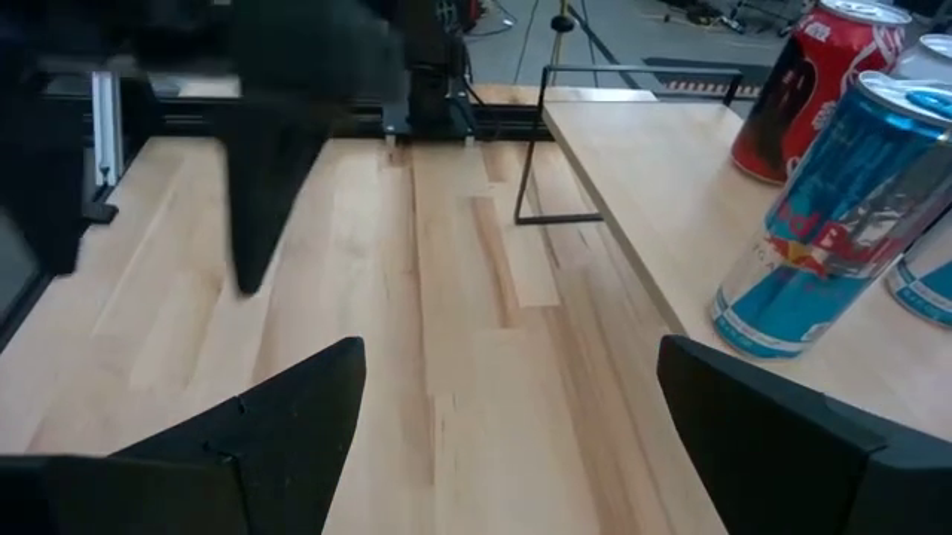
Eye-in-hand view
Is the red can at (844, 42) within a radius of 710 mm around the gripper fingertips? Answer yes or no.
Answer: Yes.
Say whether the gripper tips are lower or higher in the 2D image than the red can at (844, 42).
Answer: Lower.
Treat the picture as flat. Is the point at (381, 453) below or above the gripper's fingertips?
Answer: Below.
